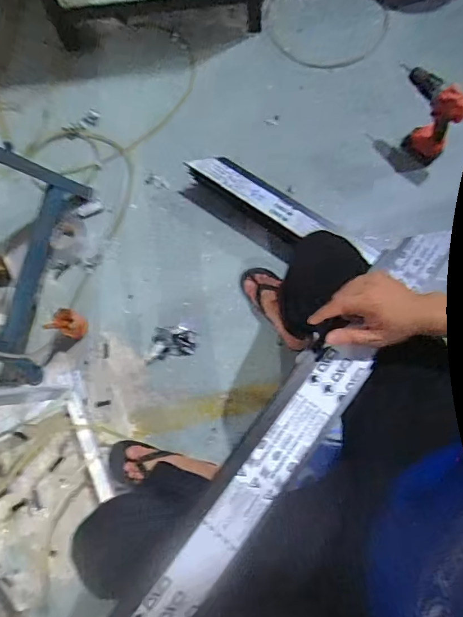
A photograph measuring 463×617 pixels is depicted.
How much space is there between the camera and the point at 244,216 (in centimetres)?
127.9

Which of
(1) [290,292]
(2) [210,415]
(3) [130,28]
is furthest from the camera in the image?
(3) [130,28]

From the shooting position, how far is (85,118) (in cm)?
144.9

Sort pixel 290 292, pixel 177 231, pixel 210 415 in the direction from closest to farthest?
pixel 290 292
pixel 210 415
pixel 177 231

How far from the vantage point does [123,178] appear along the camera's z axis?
1386 millimetres

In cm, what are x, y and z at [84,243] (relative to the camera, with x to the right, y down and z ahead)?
(-43.9, -19.4, 130.8)

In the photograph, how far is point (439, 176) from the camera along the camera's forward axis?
1295 mm

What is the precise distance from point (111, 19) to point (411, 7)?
1034mm

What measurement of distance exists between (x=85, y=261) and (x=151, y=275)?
0.209 meters

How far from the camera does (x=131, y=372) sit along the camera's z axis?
3.910 ft

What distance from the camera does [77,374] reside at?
110.3 cm

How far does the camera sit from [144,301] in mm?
1248

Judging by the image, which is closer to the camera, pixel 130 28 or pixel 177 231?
pixel 177 231

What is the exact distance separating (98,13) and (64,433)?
52.22 inches

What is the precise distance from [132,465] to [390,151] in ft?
3.882

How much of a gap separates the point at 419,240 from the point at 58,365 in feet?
3.213

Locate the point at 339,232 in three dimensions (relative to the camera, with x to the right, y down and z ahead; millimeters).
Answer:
(313, -220, 1258)

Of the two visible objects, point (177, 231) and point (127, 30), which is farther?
point (127, 30)

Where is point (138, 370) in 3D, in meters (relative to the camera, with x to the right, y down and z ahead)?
(-0.257, 0.171, 1.196)

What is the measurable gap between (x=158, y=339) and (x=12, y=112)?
104.6cm

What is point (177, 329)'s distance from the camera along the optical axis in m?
1.199

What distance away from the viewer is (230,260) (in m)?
1.269

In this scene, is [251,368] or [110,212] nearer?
[251,368]
